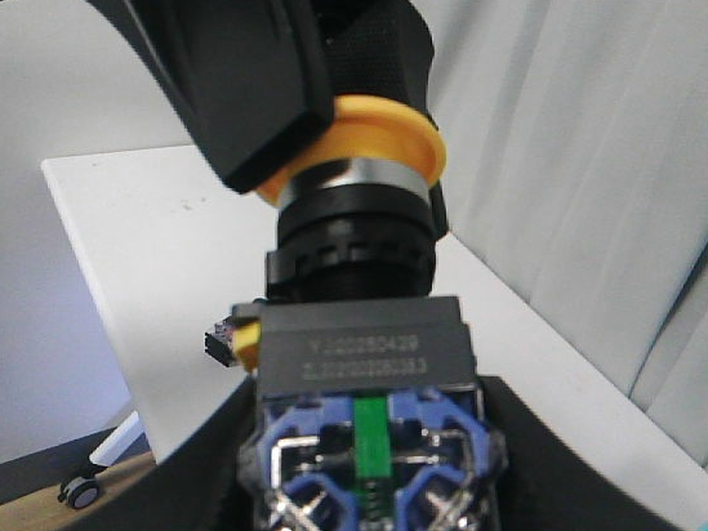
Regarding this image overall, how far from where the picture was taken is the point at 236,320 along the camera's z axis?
10.3 centimetres

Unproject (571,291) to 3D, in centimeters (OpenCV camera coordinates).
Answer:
(26.2, 3.2, 75.9)

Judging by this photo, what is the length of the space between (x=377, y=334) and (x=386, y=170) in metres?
0.032

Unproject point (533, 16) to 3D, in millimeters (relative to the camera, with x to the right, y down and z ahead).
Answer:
(198, -275, 699)

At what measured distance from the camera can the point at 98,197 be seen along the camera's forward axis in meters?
0.861

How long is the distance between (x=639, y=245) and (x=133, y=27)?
631 mm

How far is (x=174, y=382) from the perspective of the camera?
644 mm

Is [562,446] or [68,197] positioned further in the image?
[68,197]

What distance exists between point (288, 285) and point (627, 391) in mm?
714

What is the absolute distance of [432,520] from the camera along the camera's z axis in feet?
0.276

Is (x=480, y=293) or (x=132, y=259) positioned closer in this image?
(x=132, y=259)

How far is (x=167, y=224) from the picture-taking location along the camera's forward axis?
0.839 metres

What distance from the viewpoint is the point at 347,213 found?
0.354 ft

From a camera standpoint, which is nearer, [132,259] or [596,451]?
[596,451]

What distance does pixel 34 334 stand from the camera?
3.459 ft

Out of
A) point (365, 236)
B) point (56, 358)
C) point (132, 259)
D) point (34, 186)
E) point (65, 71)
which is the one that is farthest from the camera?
point (56, 358)

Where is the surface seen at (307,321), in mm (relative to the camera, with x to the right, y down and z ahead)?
(-7, 9, 97)

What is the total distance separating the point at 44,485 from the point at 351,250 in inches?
55.27

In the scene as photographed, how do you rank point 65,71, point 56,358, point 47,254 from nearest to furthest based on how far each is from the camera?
point 65,71 → point 47,254 → point 56,358

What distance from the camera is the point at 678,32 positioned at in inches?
22.17

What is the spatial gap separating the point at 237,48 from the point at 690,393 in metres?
0.673

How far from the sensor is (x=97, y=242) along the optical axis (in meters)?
0.791

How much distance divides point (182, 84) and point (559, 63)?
2.145 ft
